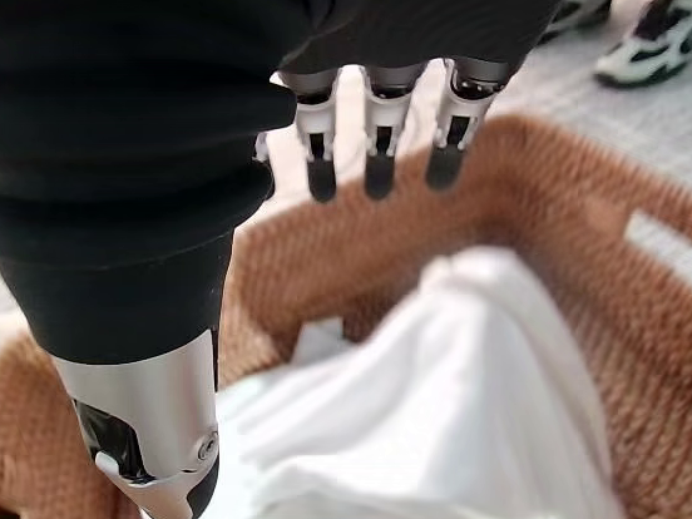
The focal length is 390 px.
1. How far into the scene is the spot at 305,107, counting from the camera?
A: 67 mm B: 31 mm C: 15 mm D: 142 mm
D: 142 mm
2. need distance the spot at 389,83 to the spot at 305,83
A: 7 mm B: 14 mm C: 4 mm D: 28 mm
D: 28 mm
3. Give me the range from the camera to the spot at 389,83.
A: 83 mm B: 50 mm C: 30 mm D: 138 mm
D: 138 mm
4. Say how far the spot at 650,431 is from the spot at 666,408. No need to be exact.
16 mm
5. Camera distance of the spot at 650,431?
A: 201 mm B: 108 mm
A: 201 mm
